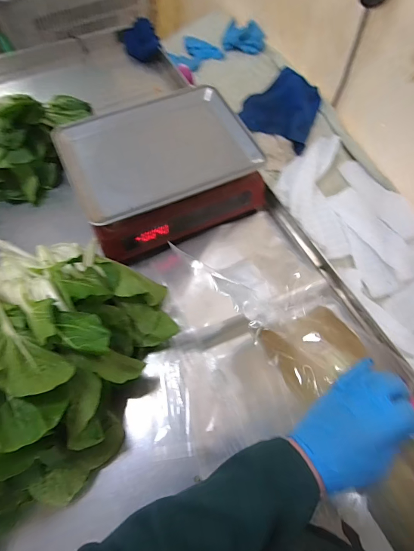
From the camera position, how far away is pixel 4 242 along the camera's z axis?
0.618m

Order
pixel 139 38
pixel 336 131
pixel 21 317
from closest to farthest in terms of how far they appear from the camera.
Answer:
pixel 21 317 → pixel 336 131 → pixel 139 38

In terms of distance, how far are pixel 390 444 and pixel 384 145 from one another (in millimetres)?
629

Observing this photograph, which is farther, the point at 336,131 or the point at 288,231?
the point at 336,131

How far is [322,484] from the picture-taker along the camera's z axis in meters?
0.293

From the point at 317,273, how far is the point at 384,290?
13.2 centimetres

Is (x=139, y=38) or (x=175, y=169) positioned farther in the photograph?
(x=139, y=38)

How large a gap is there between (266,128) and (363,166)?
0.241 m

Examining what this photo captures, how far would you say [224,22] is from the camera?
980mm

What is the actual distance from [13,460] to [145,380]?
193 mm

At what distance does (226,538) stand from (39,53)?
110.9cm

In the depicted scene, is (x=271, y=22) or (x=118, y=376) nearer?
(x=118, y=376)

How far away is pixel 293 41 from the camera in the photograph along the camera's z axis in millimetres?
855

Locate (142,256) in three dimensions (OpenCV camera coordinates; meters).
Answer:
(-0.123, -0.036, 0.636)

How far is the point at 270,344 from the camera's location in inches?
16.55

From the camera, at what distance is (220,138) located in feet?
2.045

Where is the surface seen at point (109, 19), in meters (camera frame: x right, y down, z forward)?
(-0.358, -0.946, 1.223)

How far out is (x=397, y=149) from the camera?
0.683 m

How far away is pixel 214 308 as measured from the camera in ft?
1.979

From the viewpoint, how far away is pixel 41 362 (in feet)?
1.320

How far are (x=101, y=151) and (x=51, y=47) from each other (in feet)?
1.691

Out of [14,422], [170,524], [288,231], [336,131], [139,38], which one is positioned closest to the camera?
[170,524]

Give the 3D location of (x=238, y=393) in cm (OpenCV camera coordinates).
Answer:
(4.9, 18.8, 52.5)
